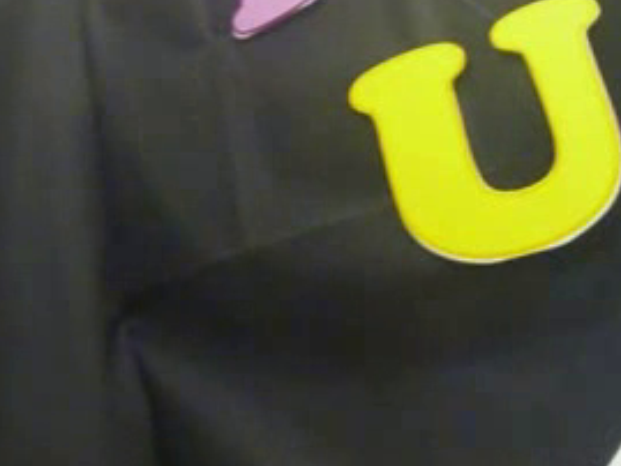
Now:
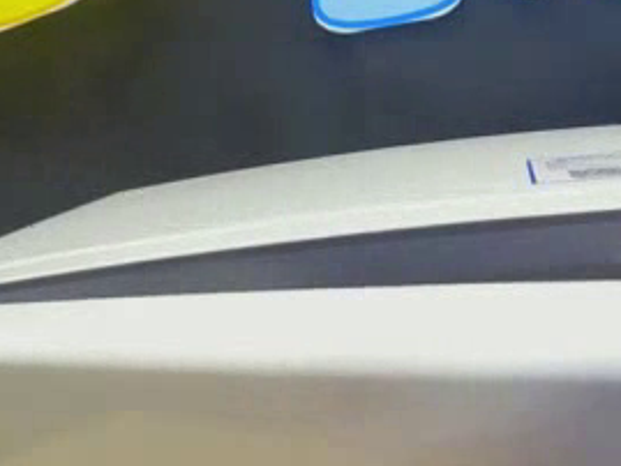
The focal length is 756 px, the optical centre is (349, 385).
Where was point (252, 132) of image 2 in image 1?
out of view
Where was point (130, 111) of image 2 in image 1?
out of view
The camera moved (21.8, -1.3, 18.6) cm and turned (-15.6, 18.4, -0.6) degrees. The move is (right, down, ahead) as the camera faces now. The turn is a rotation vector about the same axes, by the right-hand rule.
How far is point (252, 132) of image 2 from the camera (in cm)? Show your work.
Same point in image 1: out of view, so can't triangulate
Depth ~ 55.2 cm
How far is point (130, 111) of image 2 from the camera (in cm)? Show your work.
Same point in image 1: out of view, so can't triangulate
Depth ~ 56.3 cm
